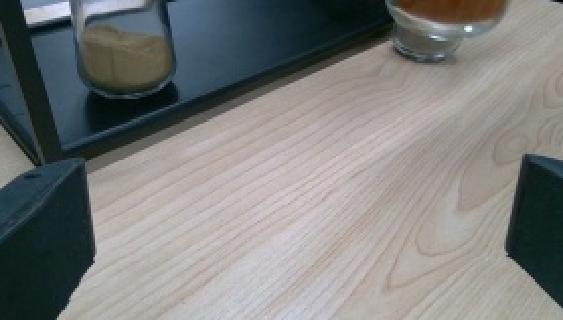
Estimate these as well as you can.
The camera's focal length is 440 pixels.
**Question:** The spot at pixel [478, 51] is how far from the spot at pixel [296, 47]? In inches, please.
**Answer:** 6.9 inches

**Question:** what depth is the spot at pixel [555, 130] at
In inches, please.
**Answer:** 12.3 inches

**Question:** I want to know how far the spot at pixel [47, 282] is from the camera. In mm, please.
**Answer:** 73 millimetres

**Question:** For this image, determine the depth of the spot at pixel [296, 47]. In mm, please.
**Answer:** 372 millimetres

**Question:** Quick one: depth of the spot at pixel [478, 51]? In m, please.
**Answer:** 0.417 metres

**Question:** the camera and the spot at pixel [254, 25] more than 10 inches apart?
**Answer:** yes

